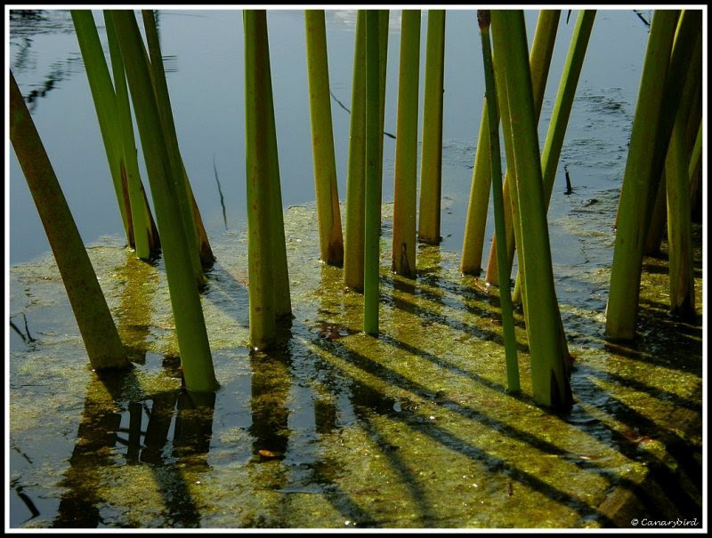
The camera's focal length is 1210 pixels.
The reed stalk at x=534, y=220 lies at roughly 127 cm from the camera.
